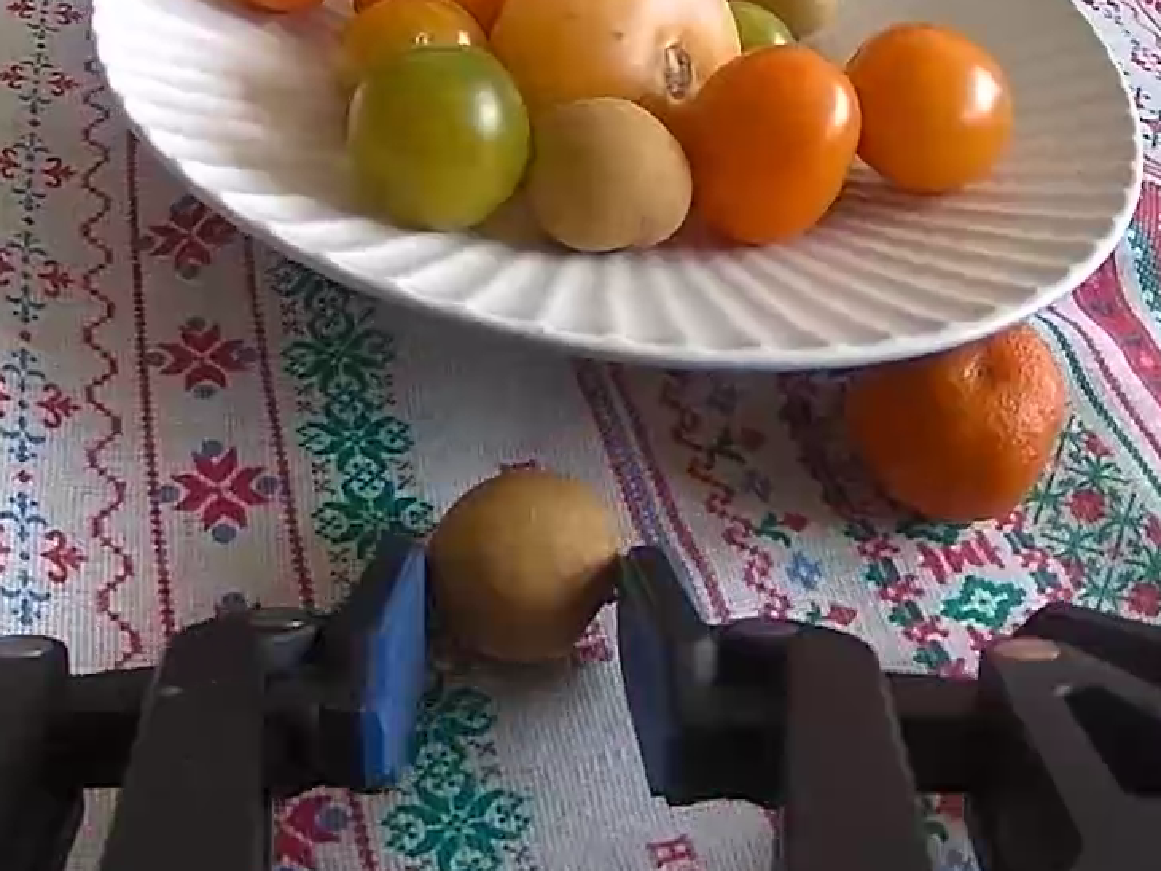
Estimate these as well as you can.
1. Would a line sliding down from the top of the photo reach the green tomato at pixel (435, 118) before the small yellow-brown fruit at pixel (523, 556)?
yes
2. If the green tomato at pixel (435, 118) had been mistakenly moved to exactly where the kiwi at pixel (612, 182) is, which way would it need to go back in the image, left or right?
left
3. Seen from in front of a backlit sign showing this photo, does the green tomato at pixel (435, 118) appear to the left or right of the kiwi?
left
